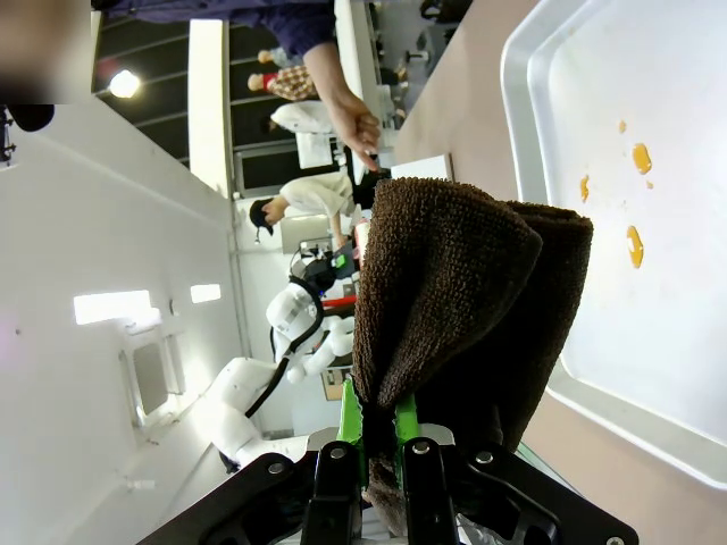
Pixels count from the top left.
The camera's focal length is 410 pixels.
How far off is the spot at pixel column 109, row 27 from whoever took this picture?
4.33 m

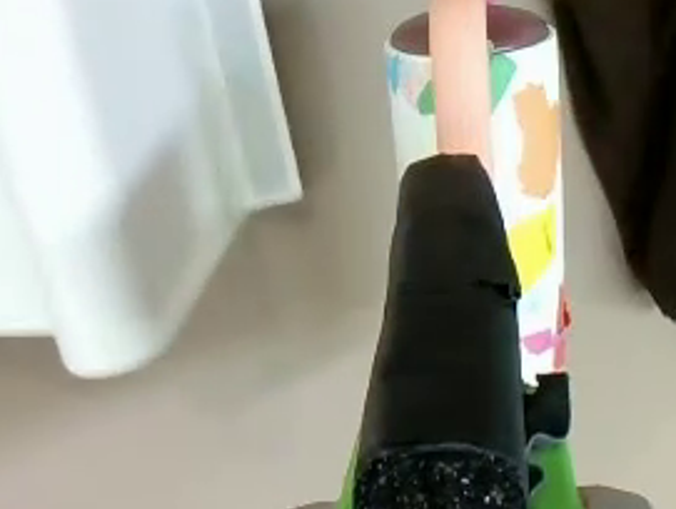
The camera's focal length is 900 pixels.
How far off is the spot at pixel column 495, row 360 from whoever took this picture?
0.12 m

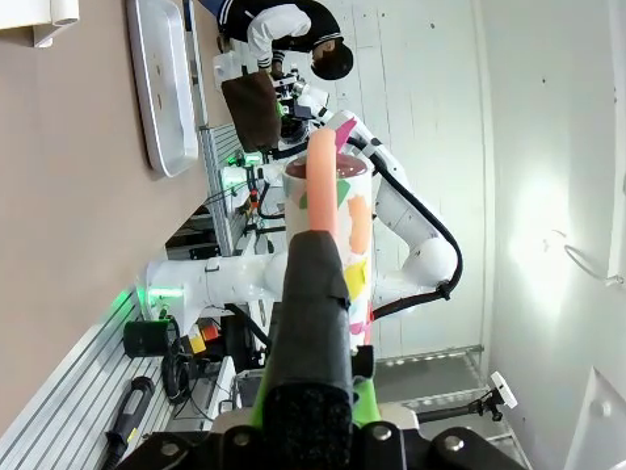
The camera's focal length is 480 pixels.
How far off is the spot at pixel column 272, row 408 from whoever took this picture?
0.10 m

